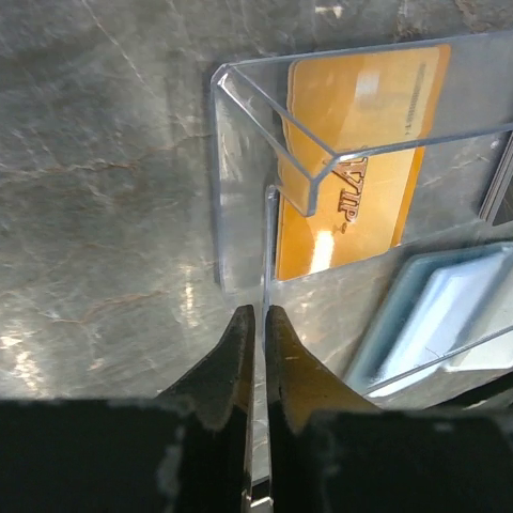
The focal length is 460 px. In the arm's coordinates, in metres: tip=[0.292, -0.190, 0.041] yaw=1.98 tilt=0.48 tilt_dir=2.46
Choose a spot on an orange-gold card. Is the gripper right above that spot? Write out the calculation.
Orange-gold card: at (364, 95)
Going straight down, the gripper lands at: (221, 253)
Error right in the image ≈ 0.054 m
Error up in the image ≈ 0.053 m
Image right, in the arm's axes = (cos(yaw), sin(yaw)) = (cos(1.98), sin(1.98)) = (-0.398, 0.917)
Image up, in the arm's axes = (-sin(yaw), cos(yaw)) = (-0.917, -0.398)
Move = error right × image right + error up × image up = 0.054 × (-0.398, 0.917) + 0.053 × (-0.917, -0.398) = (-0.070, 0.028) m
Target = tip + move = (0.292, -0.190) + (-0.070, 0.028) = (0.222, -0.162) m
Length of the move = √((-0.070)² + 0.028²) = 0.075 m
Lined up (within 0.02 m)? 0.075 ≥ 0.02, so no
